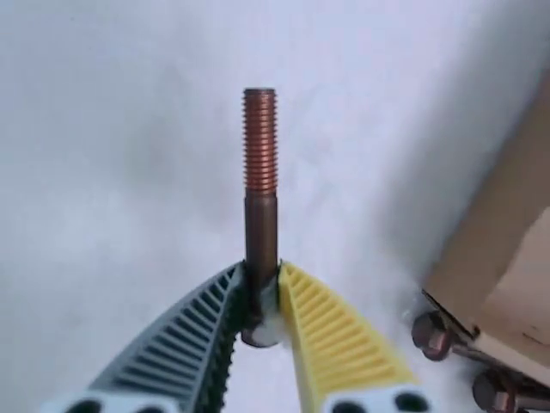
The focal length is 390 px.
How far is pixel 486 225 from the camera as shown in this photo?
0.514 feet

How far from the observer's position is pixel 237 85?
14.8 centimetres

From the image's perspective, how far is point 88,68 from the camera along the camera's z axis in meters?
0.14

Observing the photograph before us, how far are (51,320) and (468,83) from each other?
0.635 feet

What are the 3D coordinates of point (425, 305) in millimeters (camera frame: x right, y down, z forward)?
(70, 45, 173)

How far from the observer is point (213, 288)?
0.11m

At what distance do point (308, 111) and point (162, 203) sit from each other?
6.7 cm

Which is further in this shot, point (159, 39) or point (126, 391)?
point (159, 39)

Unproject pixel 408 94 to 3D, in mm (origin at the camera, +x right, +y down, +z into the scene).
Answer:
(56, -42, 155)

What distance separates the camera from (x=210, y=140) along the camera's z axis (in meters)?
0.15

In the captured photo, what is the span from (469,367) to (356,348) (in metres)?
0.12

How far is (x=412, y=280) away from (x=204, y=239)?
0.09 m

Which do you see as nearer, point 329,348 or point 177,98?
point 329,348

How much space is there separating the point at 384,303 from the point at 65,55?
6.25 inches

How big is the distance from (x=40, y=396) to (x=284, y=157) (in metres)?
0.15

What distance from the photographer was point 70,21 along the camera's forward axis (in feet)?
0.46

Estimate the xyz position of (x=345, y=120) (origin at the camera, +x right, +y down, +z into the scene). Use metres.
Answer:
(0.031, -0.032, 0.154)

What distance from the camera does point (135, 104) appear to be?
0.15m

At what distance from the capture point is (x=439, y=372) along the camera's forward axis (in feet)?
0.59

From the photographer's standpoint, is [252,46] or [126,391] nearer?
[126,391]

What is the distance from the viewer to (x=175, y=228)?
0.507ft
